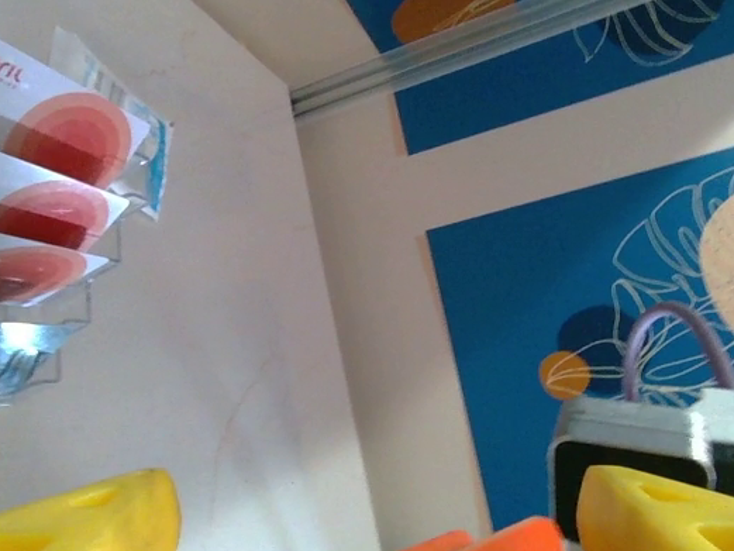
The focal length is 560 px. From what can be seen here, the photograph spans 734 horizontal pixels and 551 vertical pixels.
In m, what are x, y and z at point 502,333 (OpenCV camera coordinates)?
(0.178, 0.076, 0.729)

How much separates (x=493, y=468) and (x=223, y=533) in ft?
1.385

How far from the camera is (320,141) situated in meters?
0.827

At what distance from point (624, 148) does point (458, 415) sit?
40.6 cm

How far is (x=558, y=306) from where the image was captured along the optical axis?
71.3 cm

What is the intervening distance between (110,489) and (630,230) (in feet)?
2.373

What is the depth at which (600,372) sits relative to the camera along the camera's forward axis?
69.0 centimetres

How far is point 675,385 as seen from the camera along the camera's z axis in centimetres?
65.8

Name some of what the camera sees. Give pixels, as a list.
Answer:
- clear rack [72, 310]

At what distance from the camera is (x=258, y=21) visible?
0.649m

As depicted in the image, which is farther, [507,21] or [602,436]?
[507,21]

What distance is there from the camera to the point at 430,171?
0.778 meters

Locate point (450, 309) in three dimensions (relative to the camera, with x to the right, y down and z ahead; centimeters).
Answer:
(11.3, 4.6, 75.1)

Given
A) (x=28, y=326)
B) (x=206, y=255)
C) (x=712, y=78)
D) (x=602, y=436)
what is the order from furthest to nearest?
(x=712, y=78) > (x=206, y=255) > (x=28, y=326) > (x=602, y=436)

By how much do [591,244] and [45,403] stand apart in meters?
0.629

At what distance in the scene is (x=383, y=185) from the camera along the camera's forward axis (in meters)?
0.794

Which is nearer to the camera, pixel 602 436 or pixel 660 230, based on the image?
pixel 602 436

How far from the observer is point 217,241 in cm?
49.4
